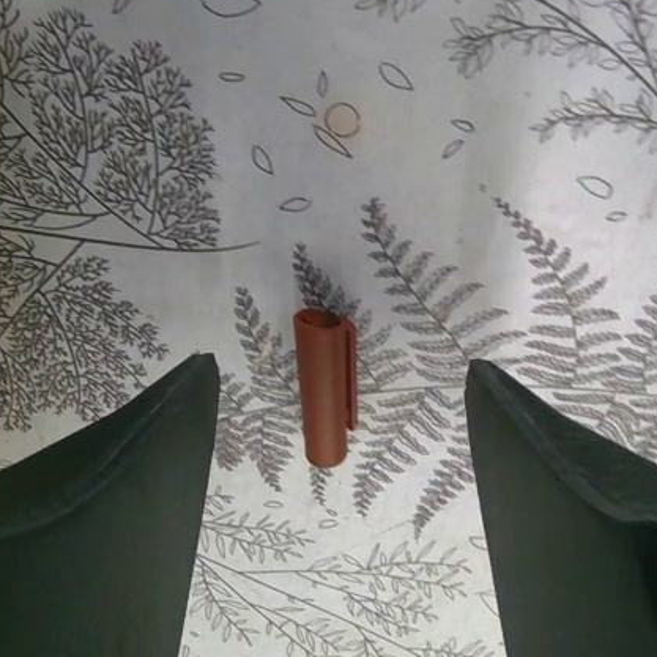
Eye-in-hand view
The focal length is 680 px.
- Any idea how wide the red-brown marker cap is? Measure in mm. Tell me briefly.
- Somewhere near 14 millimeters.
